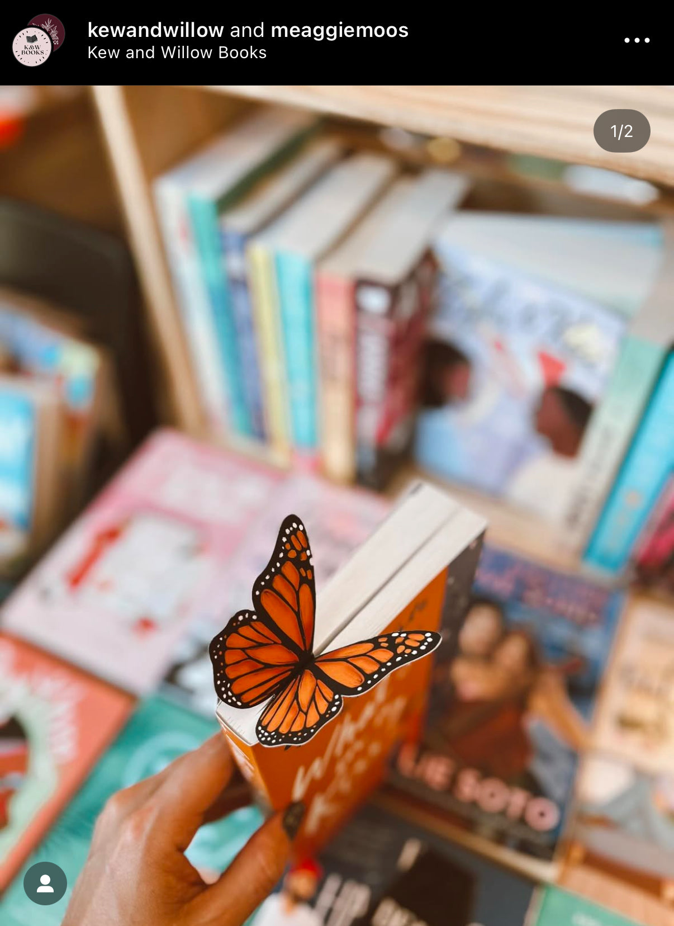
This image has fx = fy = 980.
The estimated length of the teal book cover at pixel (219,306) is 17.8 centimetres.
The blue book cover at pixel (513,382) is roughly 13.5 centimetres across.
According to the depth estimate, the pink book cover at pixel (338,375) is 70.2 centimetres from the camera.
